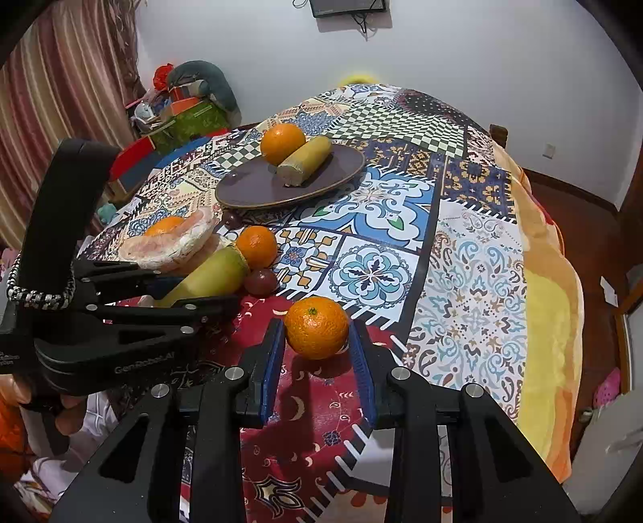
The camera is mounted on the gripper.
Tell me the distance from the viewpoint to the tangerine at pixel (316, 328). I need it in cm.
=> approximately 11.3 centimetres
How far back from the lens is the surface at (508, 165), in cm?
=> approximately 37.0 centimetres
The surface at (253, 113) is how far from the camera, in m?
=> approximately 1.499 metres
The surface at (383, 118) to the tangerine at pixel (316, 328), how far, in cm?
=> approximately 50.5 centimetres
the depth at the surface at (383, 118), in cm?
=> approximately 45.0 centimetres
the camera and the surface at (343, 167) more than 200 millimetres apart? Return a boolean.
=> true
